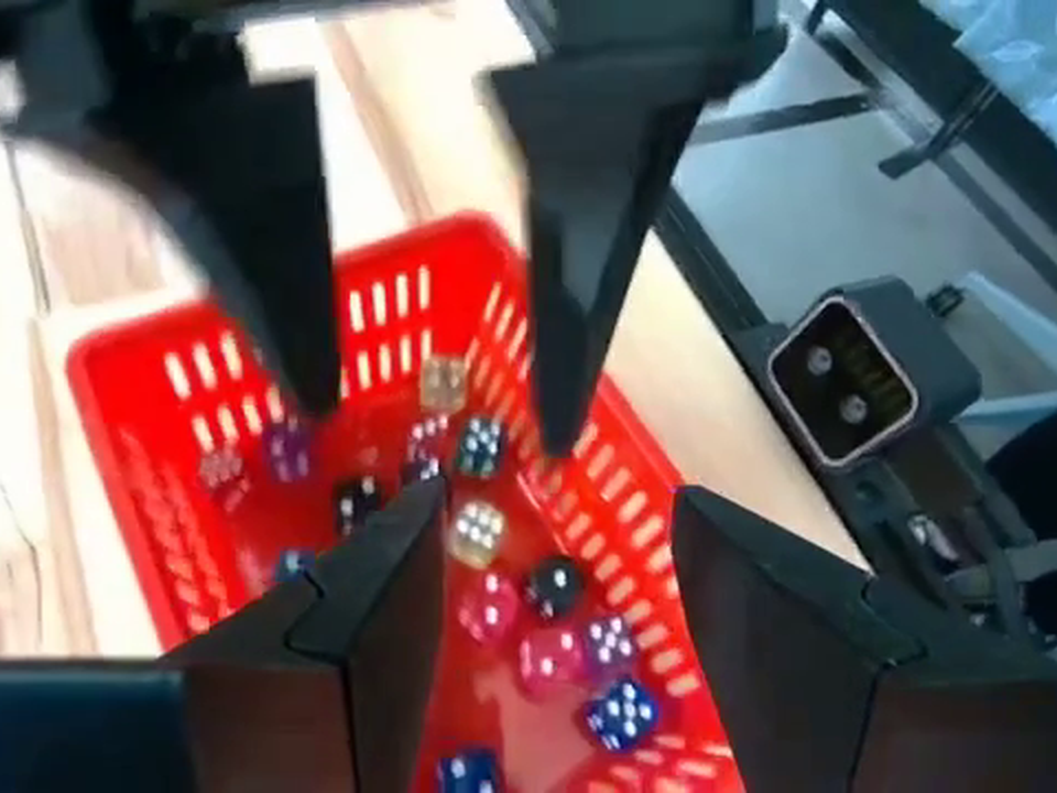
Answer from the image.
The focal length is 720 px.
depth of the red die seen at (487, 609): 0.195 metres.
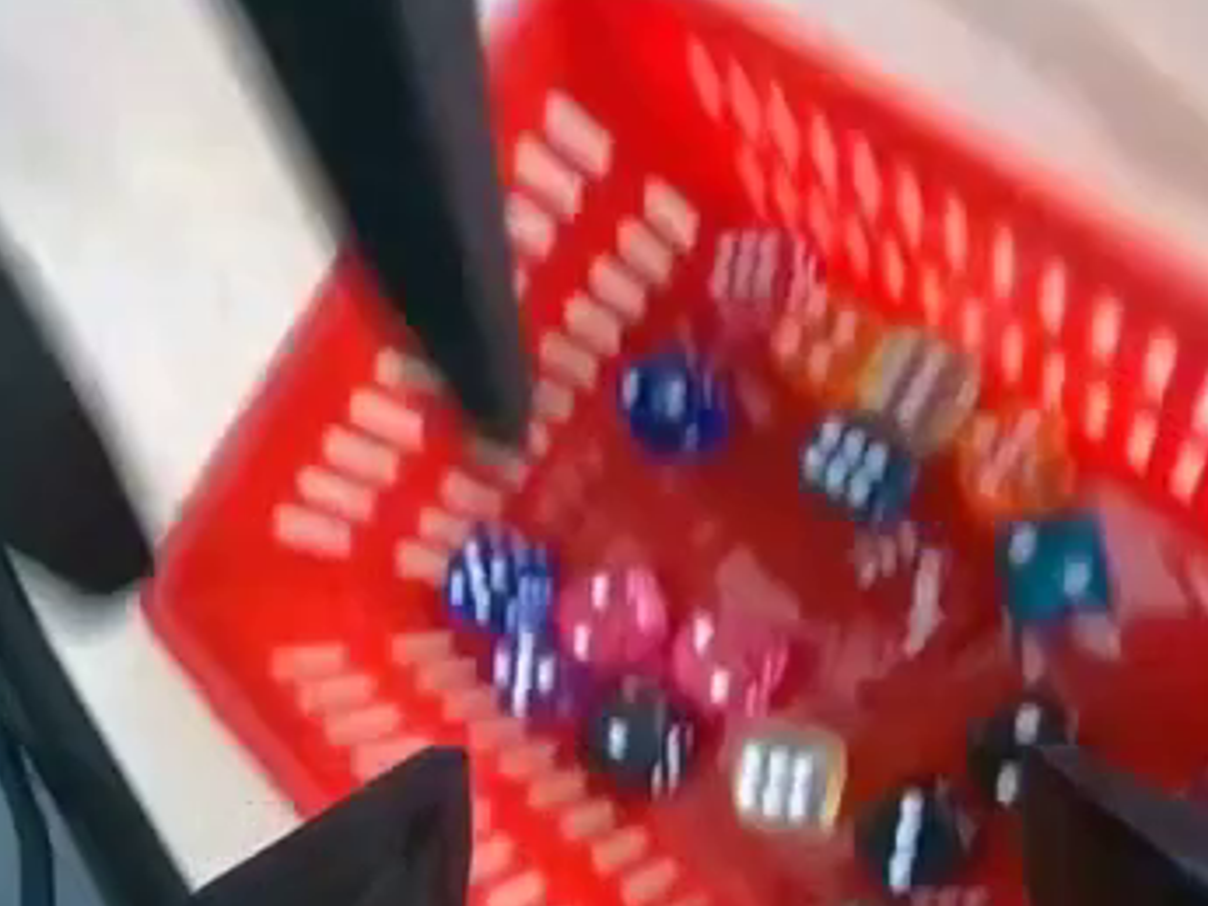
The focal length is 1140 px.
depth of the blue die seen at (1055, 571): 0.155 metres.
